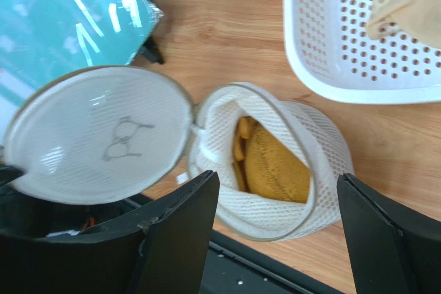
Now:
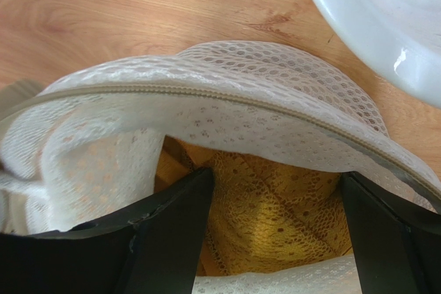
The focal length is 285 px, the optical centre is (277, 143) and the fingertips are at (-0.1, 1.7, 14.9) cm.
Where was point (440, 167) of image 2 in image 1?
[387, 167]
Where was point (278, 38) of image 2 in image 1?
[304, 102]
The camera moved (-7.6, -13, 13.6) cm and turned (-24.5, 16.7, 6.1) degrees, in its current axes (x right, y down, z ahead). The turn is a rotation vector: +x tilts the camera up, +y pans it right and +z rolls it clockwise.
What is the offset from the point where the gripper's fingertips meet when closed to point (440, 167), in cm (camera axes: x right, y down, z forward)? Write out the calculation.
Same point in image 1: (387, 167)
Lens distortion: small
With the camera's turn undone = (387, 167) rotated by (24.5, -16.7, -6.1) degrees = (297, 35)
Disparity in x = 297 - 440 = -143 px
Pixels from centre = 297 - 277 = 20 px
Depth = (focal length * move right - pixels from centre * move ahead) / disparity = (285 * (-7.6) - 20 * 13.6) / (-143) = (-2166 - 272) / (-143) = -2438 / (-143) = 17.0 cm
Right of the camera = (x - centre x) * depth / focal length = (440 - 277) * 17.0 / 285 = 9.7 cm
Down from the camera = (y - centre y) * depth / focal length = (167 - 143) * 17.0 / 285 = 1.4 cm
Offset = (right, down, depth) - fingertips = (9.7, 1.4, 17.0) - (-0.1, 1.7, 14.9) = (9.8, -0.3, 2.1) cm
If I closed now, would that point be between the fingertips? no
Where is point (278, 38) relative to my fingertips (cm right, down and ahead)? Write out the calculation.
Same point in image 1: (304, 102)
Lens distortion: small
With the camera's turn undone = (304, 102) rotated by (24.5, -16.7, -6.1) degrees = (203, -41)
Disparity in y = -41 - 38 = -79 px
Pixels from centre = -41 - 143 = -184 px
Depth = (focal length * move down - pixels from centre * move ahead) / disparity = (285 * (-13) - (-184) * 13.6) / (-79) = (-3705 - (-2502.4)) / (-79) = -1202.6 / (-79) = 15.2 cm
Right of the camera = (x - centre x) * depth / focal length = (278 - 277) * 15.2 / 285 = 0.1 cm
Down from the camera = (y - centre y) * depth / focal length = (38 - 143) * 15.2 / 285 = -5.6 cm
Offset = (right, down, depth) - fingertips = (0.1, -5.6, 15.2) - (-0.1, 1.7, 14.9) = (0.2, -7.3, 0.3) cm
If I closed now, would that point be between the fingertips? no
